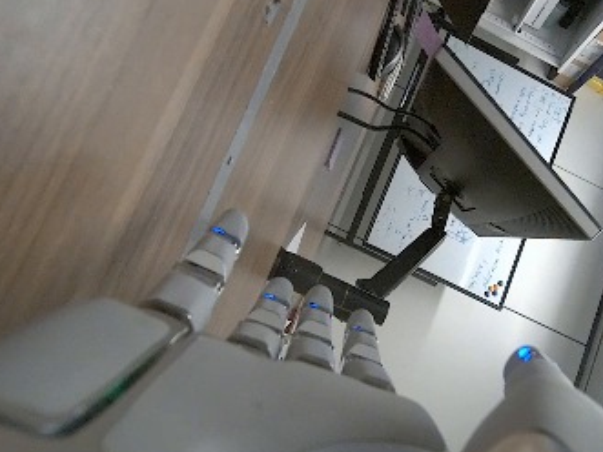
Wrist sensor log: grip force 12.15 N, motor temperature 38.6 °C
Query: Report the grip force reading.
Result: The grip force is 12.15 N.
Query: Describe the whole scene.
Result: The view is tilted and shows a grey robotic hand with blue lights on its fingertips reaching out over a wood-grain surface. A black monitor, seen from behind, is held up by a black arm with cables hanging nearby. Behind it is a whiteboard covered in handwriting, with shelving in the upper corner.
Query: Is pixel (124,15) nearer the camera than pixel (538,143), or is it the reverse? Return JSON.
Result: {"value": "pixel (124,15)"}
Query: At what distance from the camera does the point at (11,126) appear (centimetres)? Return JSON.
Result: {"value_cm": 13}
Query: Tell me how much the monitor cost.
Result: I can't tell what the monitor cost from a photo.
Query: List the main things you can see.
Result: Robot hand, monitor on an arm, wood-grain surface, whiteboard, black cables
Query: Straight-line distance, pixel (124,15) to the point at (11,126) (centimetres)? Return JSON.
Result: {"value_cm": 5}
